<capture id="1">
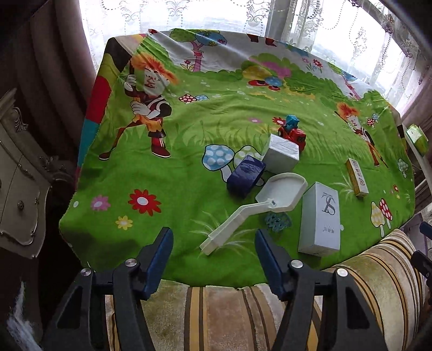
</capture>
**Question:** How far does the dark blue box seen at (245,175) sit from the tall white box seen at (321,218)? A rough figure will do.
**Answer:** 103 mm

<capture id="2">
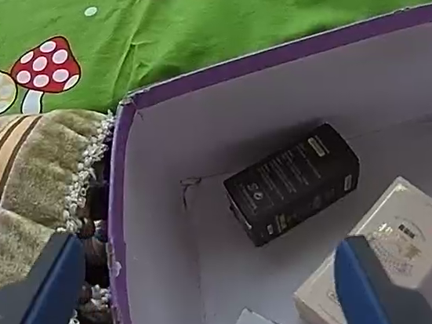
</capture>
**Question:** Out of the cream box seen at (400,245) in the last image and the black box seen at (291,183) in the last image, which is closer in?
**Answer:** The cream box

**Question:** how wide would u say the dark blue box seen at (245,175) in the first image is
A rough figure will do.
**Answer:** 29 mm

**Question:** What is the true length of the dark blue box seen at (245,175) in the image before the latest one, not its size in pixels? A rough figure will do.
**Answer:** 53 mm

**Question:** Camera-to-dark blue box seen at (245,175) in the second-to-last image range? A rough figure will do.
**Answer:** 191 mm

